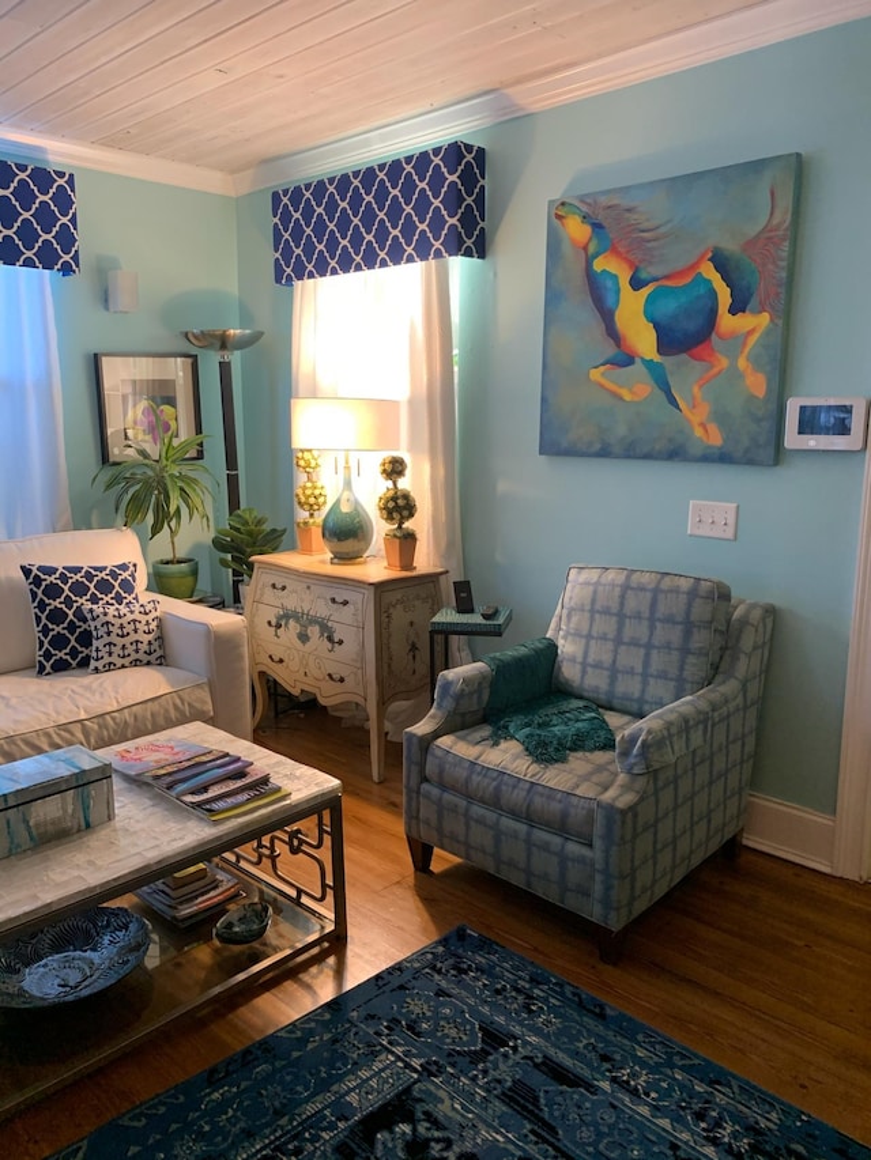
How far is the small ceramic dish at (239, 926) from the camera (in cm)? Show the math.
Edge pixels: (215, 924), (270, 924)
True size: about 13.9 cm
Size in pixels = 270 - 215 = 55 px
Focal length: about 910 px
Depth = focal length * true size / size in pixels = 910 * 13.9 / 55 = 230.0 cm
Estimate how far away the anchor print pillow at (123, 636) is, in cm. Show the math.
Edge pixels: (90, 639), (161, 630)
True size: about 25.4 cm
Size in pixels = sqrt((161 - 90)^2 + (639 - 630)^2) = 72 px
Depth = focal length * true size / size in pixels = 910 * 25.4 / 72 = 321.0 cm
